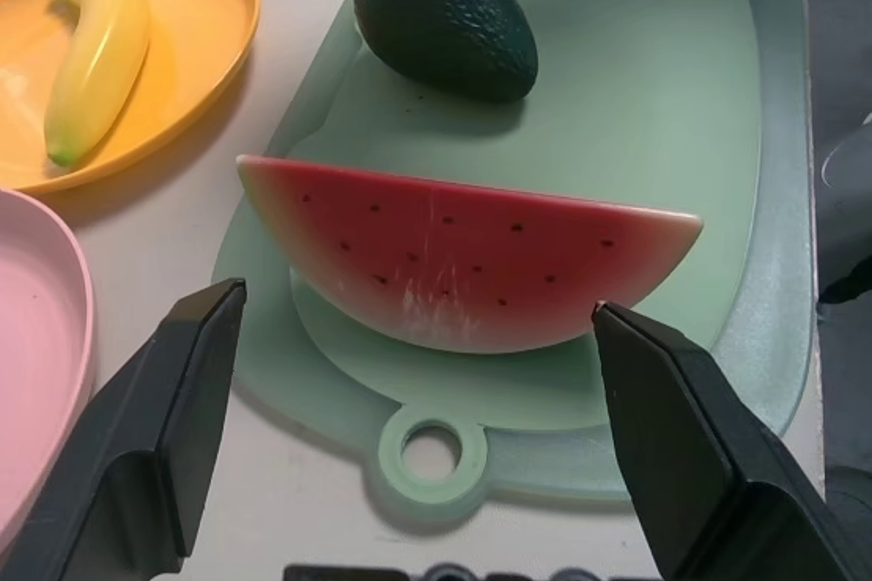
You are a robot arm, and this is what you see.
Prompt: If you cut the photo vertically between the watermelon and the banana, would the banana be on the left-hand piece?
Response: Yes

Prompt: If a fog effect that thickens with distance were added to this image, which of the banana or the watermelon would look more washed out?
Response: The banana

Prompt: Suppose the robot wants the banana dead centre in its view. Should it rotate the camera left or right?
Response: Left

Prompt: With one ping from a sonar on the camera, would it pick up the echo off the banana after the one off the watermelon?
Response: Yes

